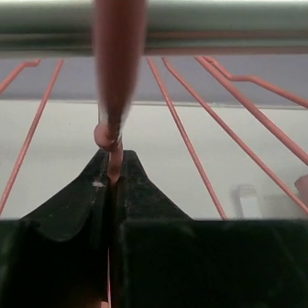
<question>Whether the rail at 277,3 is to the gripper's right.
a: Yes
b: No</question>
<answer>a</answer>
